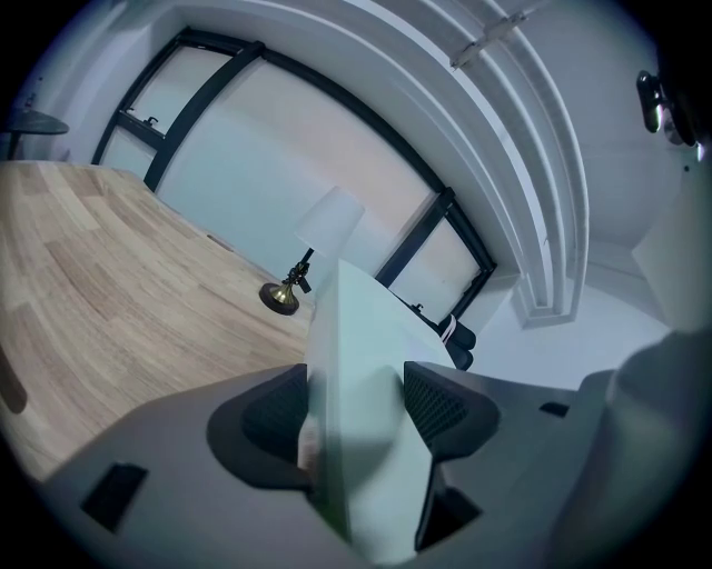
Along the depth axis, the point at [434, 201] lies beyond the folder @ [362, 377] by 36 inches.
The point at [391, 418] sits 3 inches from the camera.
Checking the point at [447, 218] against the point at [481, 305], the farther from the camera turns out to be the point at [481, 305].
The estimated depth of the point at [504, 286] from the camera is 45 inches.
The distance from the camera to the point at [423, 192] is 40 inches.
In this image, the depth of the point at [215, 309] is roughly 11 inches.
